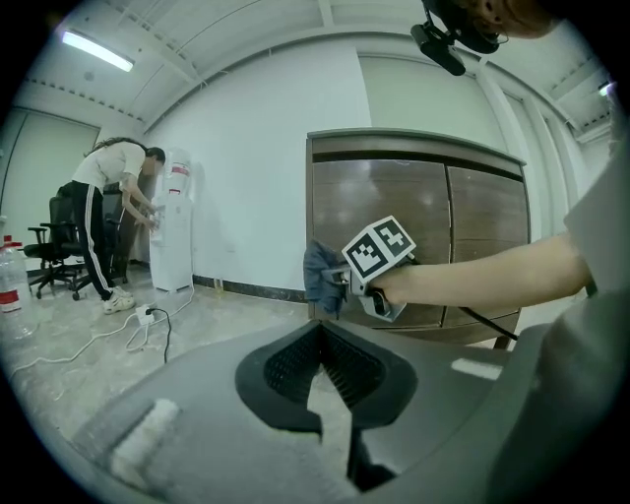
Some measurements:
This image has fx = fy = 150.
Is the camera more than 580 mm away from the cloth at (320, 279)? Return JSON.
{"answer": false}
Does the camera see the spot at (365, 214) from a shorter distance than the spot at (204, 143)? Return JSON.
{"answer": true}
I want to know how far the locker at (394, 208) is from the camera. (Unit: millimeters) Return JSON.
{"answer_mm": 331}
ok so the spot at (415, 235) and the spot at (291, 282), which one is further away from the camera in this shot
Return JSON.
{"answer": "spot at (291, 282)"}
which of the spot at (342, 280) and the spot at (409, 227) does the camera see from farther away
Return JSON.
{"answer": "spot at (409, 227)"}
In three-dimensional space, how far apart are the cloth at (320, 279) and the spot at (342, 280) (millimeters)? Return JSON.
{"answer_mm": 75}
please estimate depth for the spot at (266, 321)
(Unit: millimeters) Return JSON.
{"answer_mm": 740}
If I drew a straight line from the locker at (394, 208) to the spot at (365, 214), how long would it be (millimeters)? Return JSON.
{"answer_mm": 73}
